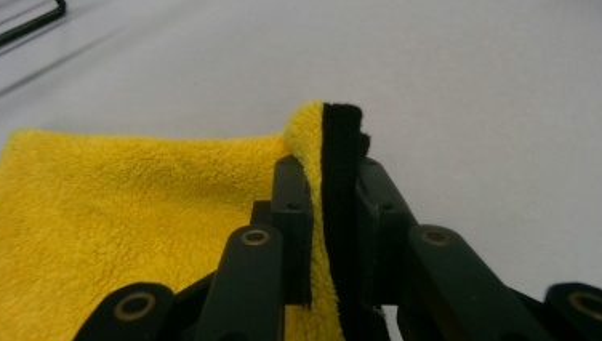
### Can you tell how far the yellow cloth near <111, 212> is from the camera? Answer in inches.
~4.5 inches

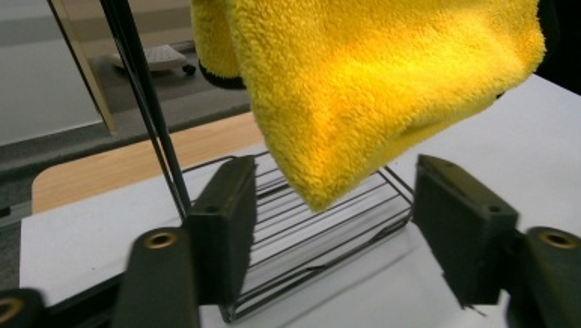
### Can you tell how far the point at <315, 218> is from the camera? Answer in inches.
~13.4 inches

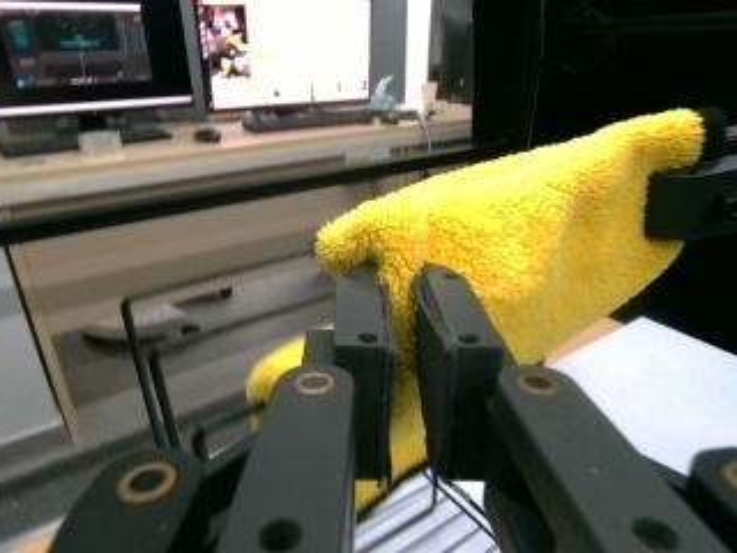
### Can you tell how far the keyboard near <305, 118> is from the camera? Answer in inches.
~64.8 inches

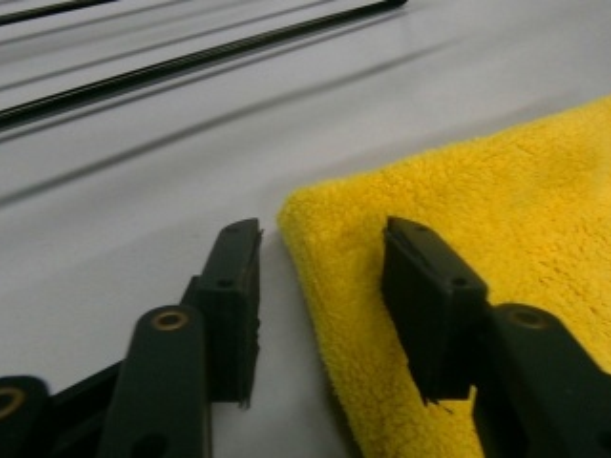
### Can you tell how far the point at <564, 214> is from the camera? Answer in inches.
~4.9 inches

